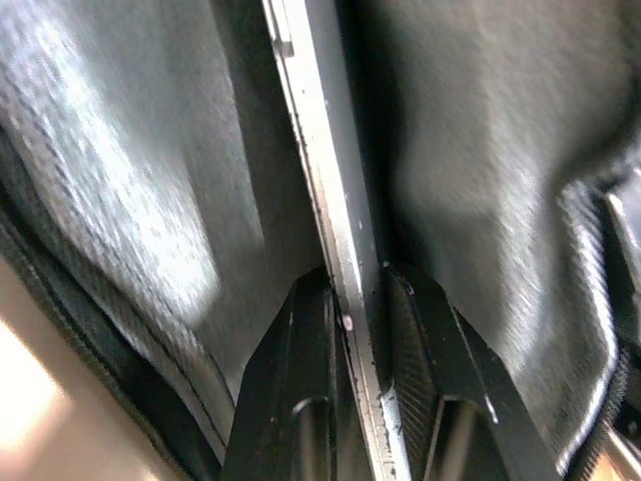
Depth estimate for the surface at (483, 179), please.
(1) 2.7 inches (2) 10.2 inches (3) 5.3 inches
1
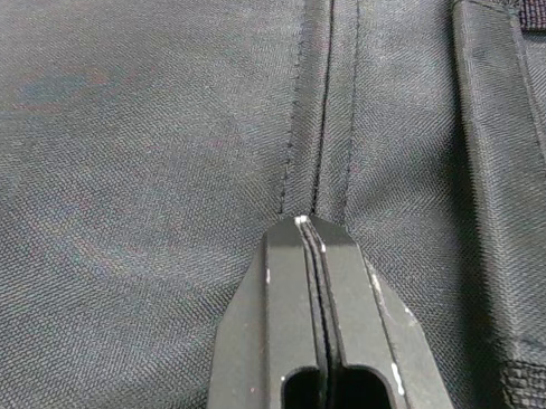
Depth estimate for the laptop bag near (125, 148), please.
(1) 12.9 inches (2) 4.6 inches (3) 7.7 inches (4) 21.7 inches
2
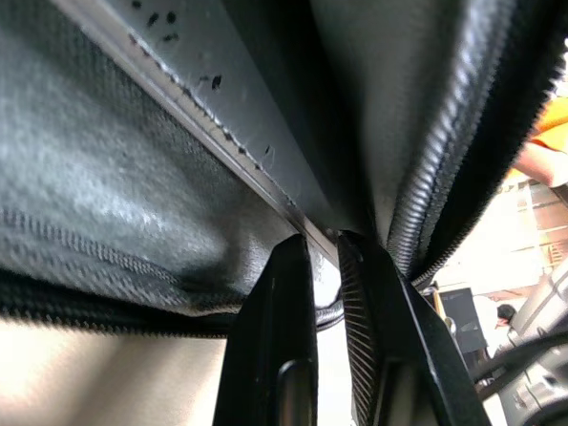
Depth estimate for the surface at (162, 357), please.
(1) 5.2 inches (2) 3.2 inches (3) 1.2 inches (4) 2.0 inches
2
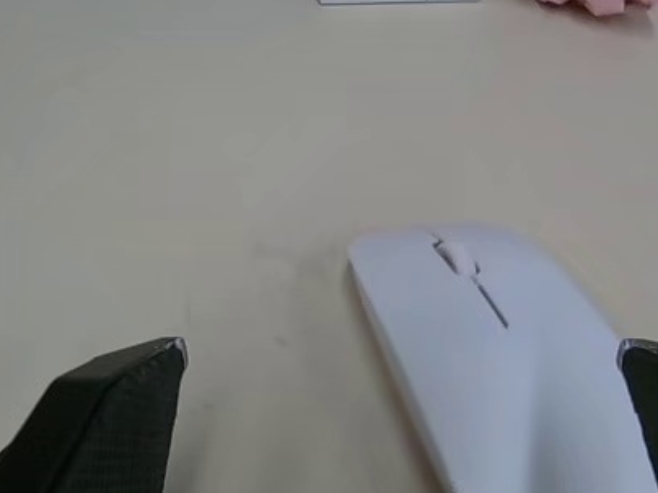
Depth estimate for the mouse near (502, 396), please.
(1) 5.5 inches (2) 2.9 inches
1
